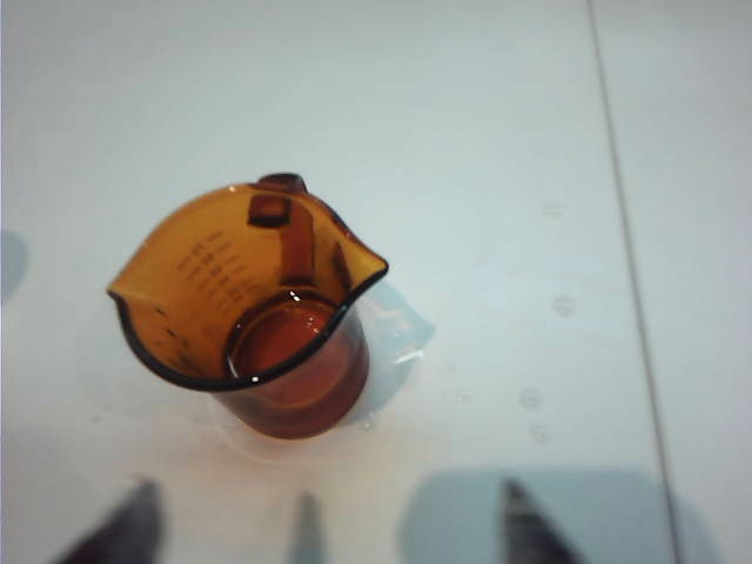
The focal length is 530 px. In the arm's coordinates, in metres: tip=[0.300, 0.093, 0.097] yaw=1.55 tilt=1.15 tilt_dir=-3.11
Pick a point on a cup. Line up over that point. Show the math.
Cup: at (253, 316)
Going straight down, the gripper lands at: (382, 549)
Offset right in the image ≈ -0.045 m
Offset up in the image ≈ 0.070 m
Image right, in the arm's axes = (cos(yaw), sin(yaw)) = (cos(1.55), sin(1.55)) = (0.021, 1.000)
Image up, in the arm's axes = (-sin(yaw), cos(yaw)) = (-1.000, 0.021)
Move = offset right × image right + offset up × image up = -0.045 × (0.021, 1.000) + 0.070 × (-1.000, 0.021) = (-0.071, -0.044) m
Target = tip + move = (0.300, 0.093) + (-0.071, -0.044) = (0.229, 0.049) m
Length of the move = √((-0.071)² + (-0.044)²) = 0.084 m
Lined up before moving (within 0.02 m)? 0.084 ≥ 0.02, so no
